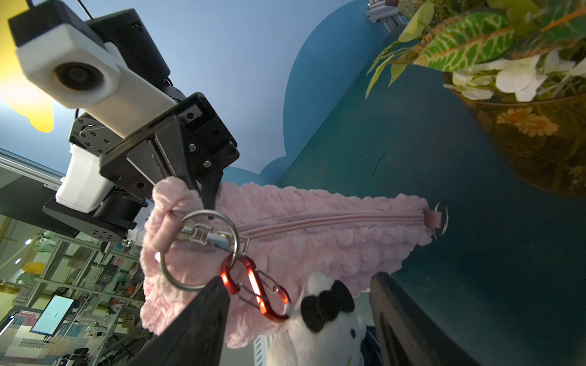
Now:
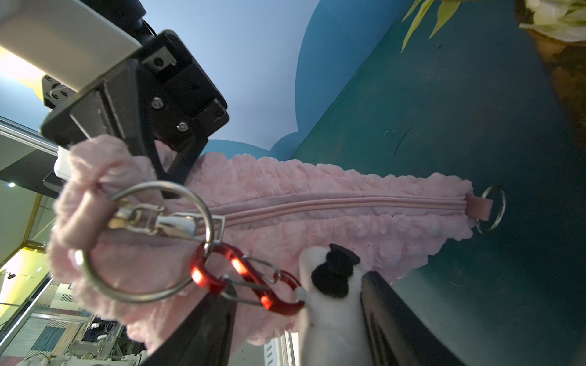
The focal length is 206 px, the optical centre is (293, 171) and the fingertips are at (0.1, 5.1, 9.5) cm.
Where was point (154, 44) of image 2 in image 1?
[188, 103]
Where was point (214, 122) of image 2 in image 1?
[228, 158]
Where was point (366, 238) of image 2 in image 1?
[352, 247]
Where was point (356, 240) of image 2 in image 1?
[344, 249]
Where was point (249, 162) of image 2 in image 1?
[257, 190]
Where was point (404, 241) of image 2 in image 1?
[380, 248]
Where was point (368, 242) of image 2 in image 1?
[353, 250]
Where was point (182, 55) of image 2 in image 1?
[208, 110]
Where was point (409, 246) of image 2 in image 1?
[384, 252]
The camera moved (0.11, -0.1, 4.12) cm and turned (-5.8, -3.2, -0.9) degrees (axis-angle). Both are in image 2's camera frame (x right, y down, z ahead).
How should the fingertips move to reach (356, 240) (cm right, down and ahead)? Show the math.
Match in image 1: (344, 249)
Lens distortion: small, but non-square pixels can throw off triangulation
Depth by eye ≈ 15.3 cm
Right of the camera ≈ 4.6 cm
Down from the camera ≈ 4.8 cm
From the fingertips = (right, down, depth) - fingertips = (4.6, 4.8, 15.3) - (0.1, 5.1, 9.5) = (4.5, -0.3, 5.8) cm
Between the fingers? no
